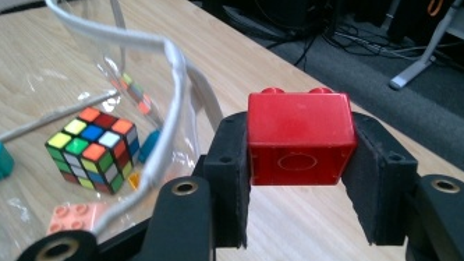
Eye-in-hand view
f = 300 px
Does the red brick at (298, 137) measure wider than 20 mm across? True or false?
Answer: true
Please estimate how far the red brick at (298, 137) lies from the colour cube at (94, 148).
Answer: 258 mm
